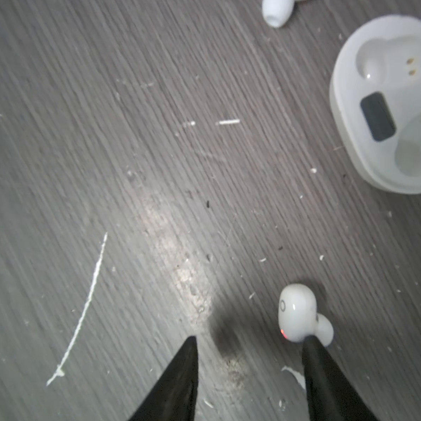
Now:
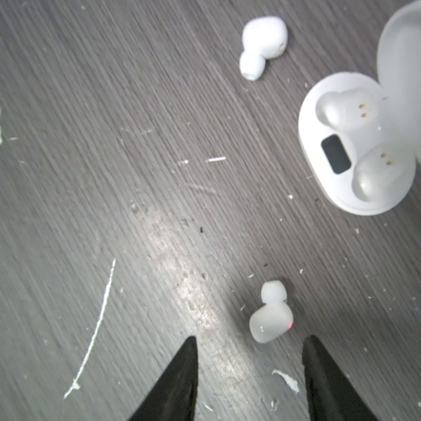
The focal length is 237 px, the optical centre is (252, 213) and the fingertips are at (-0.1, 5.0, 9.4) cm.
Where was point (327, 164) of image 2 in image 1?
[367, 128]
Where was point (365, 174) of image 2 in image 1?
[410, 144]
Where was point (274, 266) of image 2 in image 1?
[291, 250]
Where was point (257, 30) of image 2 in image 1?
out of view
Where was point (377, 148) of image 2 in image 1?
out of view
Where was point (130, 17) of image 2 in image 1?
out of view
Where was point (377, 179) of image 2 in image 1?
out of view
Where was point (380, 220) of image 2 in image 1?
[417, 203]
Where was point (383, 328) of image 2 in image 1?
[412, 326]
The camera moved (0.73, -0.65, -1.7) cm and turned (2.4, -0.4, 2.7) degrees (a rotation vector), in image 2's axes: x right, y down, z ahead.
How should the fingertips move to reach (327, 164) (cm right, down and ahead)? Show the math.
Same point in image 1: (367, 128)
Lens distortion: small
With the camera's turn undone = (367, 128) rotated by (-2.4, 0.4, -2.7) degrees = (364, 134)
Disparity in x = 364 - 327 = 37 px
Pixels from centre = 364 - 252 = 112 px
Depth = (focal length * move right - pixels from centre * move ahead) / disparity = (237 * 0.73 - 112 * (-1.7)) / 37 = (173.01 - (-190.4)) / 37 = 363.41 / 37 = 9.8 cm
Right of the camera = (x - centre x) * depth / focal length = (327 - 252) * 9.8 / 237 = 3.1 cm
Down from the camera = (y - centre y) * depth / focal length = (164 - 213) * 9.8 / 237 = -2.0 cm
Offset = (right, down, depth) - fingertips = (3.1, -2.0, 9.8) - (-0.1, 5.0, 9.4) = (3.2, -7.0, 0.4) cm
If I closed now, would that point be between the fingertips? no
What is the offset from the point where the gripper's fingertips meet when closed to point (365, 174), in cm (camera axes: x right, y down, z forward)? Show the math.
Same point in image 1: (410, 144)
Lens distortion: small
With the camera's turn undone = (410, 144) rotated by (-2.4, 0.4, -2.7) degrees = (407, 147)
Disparity in x = 407 - 365 = 42 px
Pixels from centre = 407 - 252 = 155 px
Depth = (focal length * move right - pixels from centre * move ahead) / disparity = (237 * 0.73 - 155 * (-1.7)) / 42 = (173.01 - (-263.5)) / 42 = 436.51 / 42 = 10.4 cm
Right of the camera = (x - centre x) * depth / focal length = (365 - 252) * 10.4 / 237 = 5.0 cm
Down from the camera = (y - centre y) * depth / focal length = (174 - 213) * 10.4 / 237 = -1.7 cm
Offset = (right, down, depth) - fingertips = (5.0, -1.7, 10.4) - (-0.1, 5.0, 9.4) = (5.1, -6.7, 1.0) cm
If I closed now, would that point be between the fingertips? no
